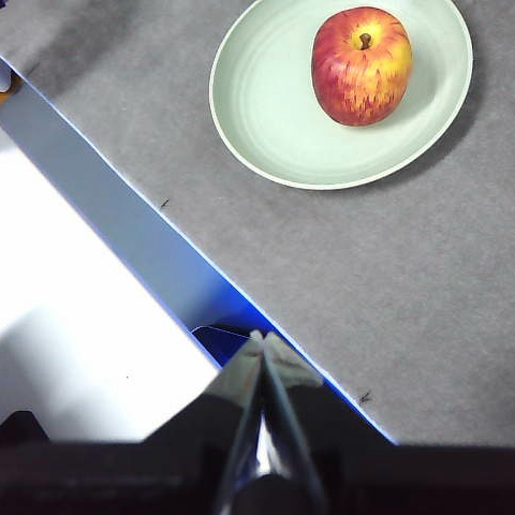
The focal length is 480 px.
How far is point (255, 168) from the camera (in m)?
0.371
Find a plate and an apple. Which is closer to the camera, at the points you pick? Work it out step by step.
Plate: pixel (277, 107), depth ≈ 40.3 cm
Apple: pixel (362, 64), depth ≈ 31.6 cm
Comparison: 31.6 < 40.3
Closer: apple
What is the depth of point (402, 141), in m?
0.361
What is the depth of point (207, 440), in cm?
7.7
